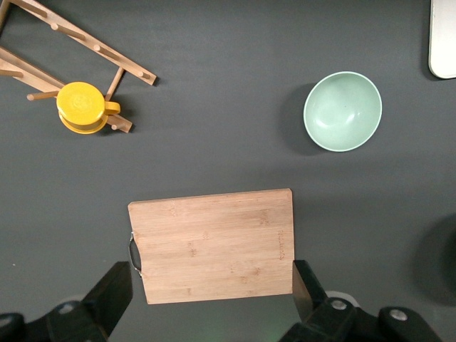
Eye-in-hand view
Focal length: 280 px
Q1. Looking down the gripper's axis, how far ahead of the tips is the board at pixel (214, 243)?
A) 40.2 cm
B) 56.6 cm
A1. A

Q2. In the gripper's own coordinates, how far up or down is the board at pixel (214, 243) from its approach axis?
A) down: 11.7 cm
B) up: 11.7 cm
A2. A

